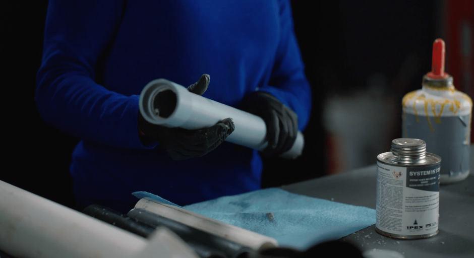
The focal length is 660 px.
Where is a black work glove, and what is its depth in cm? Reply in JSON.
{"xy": [186, 137], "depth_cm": 98.0}
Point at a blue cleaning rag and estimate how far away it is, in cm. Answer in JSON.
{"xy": [284, 216], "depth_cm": 99.1}
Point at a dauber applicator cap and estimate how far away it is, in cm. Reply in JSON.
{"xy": [438, 61], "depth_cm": 111.4}
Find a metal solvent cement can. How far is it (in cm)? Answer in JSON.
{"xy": [407, 190], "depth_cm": 87.0}
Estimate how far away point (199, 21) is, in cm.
113.3
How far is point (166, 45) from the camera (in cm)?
112.4
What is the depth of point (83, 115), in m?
1.045
